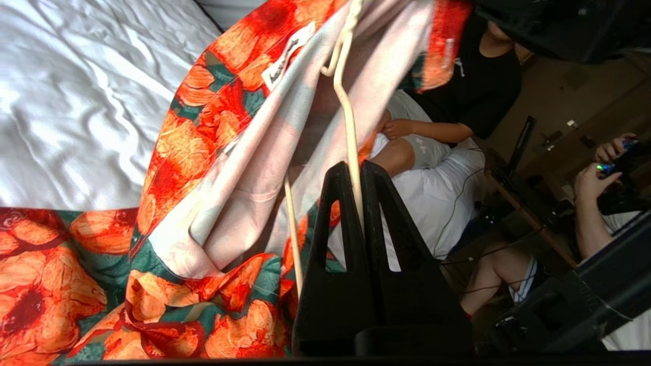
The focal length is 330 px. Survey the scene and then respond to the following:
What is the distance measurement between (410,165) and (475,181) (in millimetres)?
368

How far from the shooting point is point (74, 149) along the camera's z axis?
39.7cm

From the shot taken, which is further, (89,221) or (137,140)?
(137,140)

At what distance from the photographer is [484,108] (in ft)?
4.457

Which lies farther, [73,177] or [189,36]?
[189,36]

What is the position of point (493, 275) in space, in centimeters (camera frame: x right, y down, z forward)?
(74.0, 38.1, 144.3)

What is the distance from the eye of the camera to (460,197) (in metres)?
1.315

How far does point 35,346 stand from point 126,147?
27.2cm

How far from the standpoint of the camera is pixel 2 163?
1.125 feet

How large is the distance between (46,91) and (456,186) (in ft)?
4.195

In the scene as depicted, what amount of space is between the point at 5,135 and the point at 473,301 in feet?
5.339

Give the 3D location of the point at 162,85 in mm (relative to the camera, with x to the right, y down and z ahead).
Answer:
(-291, -186, 583)

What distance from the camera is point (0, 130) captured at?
365mm

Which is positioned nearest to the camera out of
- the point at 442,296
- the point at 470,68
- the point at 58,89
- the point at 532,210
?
the point at 442,296

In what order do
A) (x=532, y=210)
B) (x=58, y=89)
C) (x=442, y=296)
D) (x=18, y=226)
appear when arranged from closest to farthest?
(x=442, y=296)
(x=18, y=226)
(x=58, y=89)
(x=532, y=210)

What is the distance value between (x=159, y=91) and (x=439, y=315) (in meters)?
0.620

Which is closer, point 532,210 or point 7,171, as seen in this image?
point 7,171

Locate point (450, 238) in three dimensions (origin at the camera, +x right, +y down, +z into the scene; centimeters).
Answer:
(49.4, 19.6, 129.1)

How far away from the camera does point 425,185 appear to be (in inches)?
50.71

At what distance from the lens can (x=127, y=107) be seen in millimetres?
504

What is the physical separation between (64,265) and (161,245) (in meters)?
0.133

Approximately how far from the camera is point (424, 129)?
135.8 centimetres

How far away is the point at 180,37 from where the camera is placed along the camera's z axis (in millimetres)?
725
